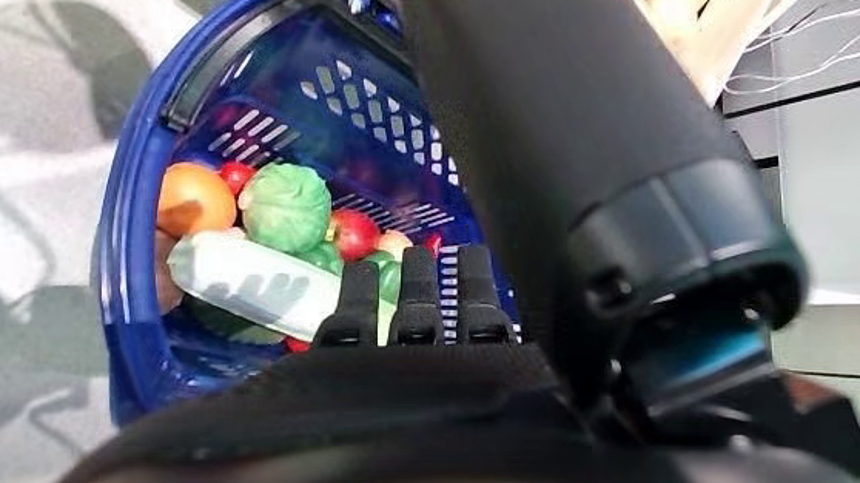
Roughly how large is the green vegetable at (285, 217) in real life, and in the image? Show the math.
Physical size ~ 9.6 cm
Edges: (285, 164), (285, 250)
Apparent size = 250 - 164 = 86 px
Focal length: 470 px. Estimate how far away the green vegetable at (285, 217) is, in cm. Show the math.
Distance from the camera = focal length * physical size / apparent size = 470 * 9.6 / 86 = 52.5 cm
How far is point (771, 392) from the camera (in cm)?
5.6
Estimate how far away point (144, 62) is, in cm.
41.4
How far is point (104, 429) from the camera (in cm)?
37.5
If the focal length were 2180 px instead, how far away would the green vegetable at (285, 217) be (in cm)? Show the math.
Distance from the camera = focal length * physical size / apparent size = 2180 * 9.6 / 86 = 243.3 cm
